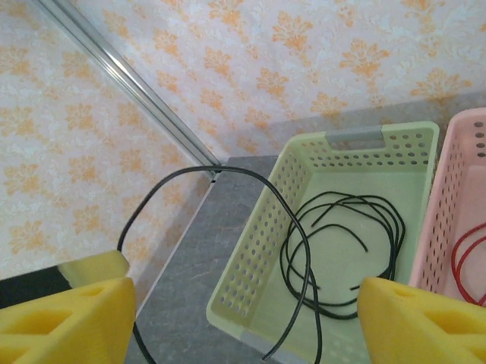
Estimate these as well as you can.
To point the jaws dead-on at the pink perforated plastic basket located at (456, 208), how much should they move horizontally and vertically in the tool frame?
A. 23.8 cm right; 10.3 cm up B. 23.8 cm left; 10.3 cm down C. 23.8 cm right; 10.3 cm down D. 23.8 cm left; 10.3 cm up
C. 23.8 cm right; 10.3 cm down
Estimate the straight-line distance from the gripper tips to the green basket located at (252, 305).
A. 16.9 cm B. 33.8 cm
B. 33.8 cm
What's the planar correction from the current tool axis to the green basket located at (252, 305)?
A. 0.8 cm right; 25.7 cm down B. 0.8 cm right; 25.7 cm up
A. 0.8 cm right; 25.7 cm down
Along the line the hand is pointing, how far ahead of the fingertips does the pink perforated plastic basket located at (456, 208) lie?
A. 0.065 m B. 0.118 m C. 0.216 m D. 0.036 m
C. 0.216 m
